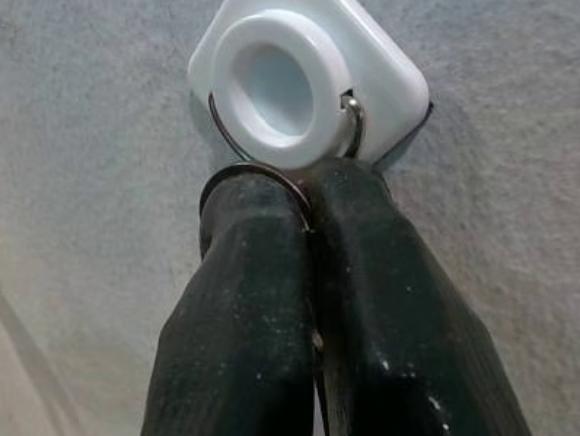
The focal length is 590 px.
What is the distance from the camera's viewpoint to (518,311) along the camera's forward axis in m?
0.10

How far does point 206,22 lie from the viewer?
0.376 ft

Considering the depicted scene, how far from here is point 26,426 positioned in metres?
0.32

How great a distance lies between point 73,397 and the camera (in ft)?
0.83

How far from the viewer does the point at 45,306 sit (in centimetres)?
23.0

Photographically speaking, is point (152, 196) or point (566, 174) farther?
point (152, 196)

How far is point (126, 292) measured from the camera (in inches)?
7.22

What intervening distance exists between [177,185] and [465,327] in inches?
3.53

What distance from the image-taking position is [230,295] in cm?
6.6

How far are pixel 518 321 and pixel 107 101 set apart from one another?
0.11 meters

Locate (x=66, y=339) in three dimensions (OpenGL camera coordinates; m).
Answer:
(-0.089, -0.048, -0.231)

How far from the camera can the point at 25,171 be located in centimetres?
19.3

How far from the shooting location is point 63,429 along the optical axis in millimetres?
279

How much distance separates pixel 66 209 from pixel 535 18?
153 millimetres

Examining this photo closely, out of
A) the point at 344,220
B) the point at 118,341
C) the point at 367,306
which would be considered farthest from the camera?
the point at 118,341

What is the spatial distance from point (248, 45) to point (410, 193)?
0.128 ft

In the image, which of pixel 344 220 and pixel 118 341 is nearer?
pixel 344 220

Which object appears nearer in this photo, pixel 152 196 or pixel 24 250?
pixel 152 196

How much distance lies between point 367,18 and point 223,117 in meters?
0.04

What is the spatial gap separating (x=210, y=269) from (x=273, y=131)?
3.8 cm

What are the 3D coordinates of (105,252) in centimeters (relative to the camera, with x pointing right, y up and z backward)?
(-5.8, -1.1, -18.1)

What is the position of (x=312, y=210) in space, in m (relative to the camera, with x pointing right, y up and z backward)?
(0.004, 0.002, -0.102)

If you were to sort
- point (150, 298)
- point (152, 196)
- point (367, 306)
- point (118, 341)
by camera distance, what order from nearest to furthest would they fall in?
point (367, 306)
point (152, 196)
point (150, 298)
point (118, 341)
